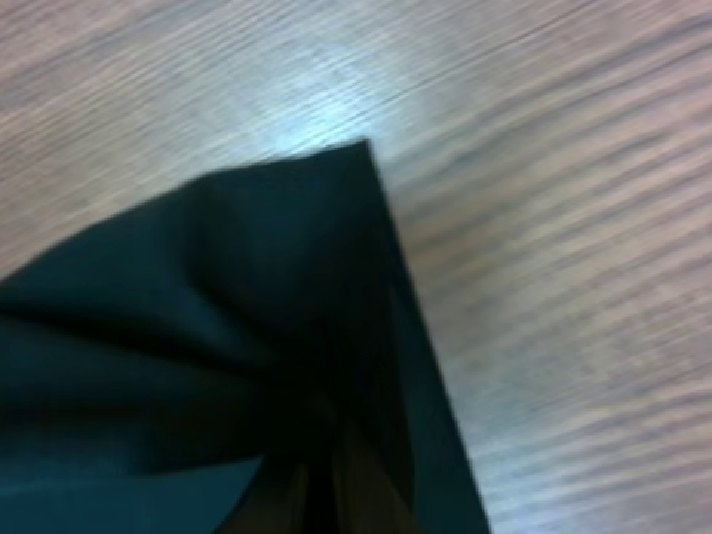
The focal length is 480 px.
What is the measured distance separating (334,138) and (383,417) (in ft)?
0.363

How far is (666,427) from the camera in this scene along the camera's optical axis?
194mm

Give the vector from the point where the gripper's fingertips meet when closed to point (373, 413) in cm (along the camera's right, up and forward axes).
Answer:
(1.4, -2.4, 9.8)

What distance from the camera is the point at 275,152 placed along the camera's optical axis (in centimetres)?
18.2

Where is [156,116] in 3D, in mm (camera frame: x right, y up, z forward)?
(-78, 59, 181)

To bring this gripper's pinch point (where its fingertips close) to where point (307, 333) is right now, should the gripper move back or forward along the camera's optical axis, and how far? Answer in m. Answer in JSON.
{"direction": "forward", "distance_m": 0.091}

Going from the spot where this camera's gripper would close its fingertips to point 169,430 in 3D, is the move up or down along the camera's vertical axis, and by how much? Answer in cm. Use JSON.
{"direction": "down", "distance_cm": 3.3}

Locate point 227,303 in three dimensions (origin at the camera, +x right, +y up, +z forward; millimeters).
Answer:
(-50, -14, 185)

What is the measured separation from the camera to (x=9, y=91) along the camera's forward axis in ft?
0.595

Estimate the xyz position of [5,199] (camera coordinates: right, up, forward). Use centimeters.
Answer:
(-14.6, 2.8, 18.8)

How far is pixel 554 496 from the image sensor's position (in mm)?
199

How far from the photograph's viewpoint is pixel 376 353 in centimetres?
18.8

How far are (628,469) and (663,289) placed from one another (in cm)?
7.2

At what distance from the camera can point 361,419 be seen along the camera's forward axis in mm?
194

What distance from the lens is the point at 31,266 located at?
0.187m

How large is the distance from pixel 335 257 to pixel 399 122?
0.055 metres

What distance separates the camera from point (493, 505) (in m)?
0.201

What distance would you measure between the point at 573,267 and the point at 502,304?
0.029 meters

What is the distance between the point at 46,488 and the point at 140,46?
0.623ft

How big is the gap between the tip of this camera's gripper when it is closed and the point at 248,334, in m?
0.099

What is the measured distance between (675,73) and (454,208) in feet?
0.287

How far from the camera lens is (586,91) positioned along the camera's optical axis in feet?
0.578
